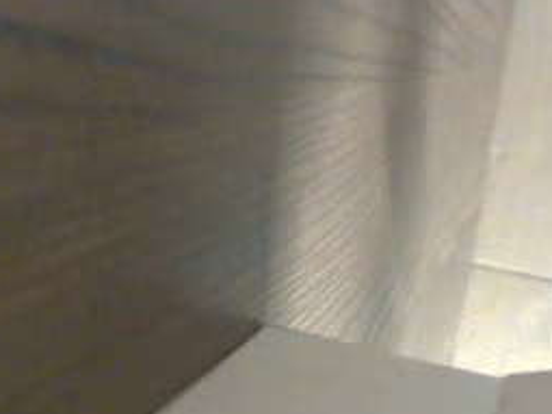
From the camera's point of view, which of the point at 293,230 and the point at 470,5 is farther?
the point at 470,5

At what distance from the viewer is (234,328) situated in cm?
26.9

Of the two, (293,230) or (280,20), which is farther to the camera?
(293,230)

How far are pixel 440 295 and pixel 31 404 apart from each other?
0.601 metres

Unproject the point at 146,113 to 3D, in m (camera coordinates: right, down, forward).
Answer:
(-0.034, -0.024, 0.193)

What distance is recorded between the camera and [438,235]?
640mm

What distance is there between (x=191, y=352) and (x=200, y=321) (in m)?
0.011

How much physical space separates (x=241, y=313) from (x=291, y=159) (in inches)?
2.60

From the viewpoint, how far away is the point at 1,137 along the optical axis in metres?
0.149

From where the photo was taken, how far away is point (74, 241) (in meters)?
0.175

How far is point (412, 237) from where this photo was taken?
1.781 ft

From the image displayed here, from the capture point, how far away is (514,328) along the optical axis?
892 millimetres

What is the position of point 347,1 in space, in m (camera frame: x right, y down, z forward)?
(0.033, -0.091, 0.317)

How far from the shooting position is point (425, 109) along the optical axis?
504mm

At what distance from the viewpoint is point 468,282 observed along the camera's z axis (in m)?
0.893

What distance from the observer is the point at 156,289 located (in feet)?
0.700

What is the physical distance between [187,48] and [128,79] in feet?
0.091

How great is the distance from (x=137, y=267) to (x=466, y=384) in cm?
12.2

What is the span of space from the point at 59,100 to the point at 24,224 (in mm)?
28

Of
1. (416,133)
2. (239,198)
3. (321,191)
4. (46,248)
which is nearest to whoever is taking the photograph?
(46,248)

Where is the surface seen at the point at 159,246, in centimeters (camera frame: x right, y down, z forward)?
(-3.3, 1.2, 21.1)

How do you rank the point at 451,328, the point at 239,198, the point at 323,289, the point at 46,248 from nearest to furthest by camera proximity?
the point at 46,248
the point at 239,198
the point at 323,289
the point at 451,328

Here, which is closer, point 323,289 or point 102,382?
point 102,382
